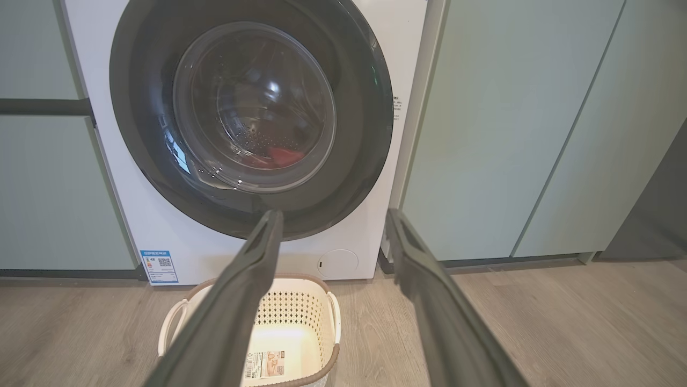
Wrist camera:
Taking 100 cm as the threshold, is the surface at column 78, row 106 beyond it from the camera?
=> No.
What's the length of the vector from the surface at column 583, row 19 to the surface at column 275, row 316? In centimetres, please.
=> Just about 93.6 cm.
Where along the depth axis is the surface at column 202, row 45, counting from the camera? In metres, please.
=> Maybe 0.448 m.
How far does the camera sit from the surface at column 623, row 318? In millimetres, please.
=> Roughly 738 mm.
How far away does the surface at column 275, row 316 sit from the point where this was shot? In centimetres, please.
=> 61.9 cm.
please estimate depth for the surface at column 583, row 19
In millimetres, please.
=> It's about 514 mm away.
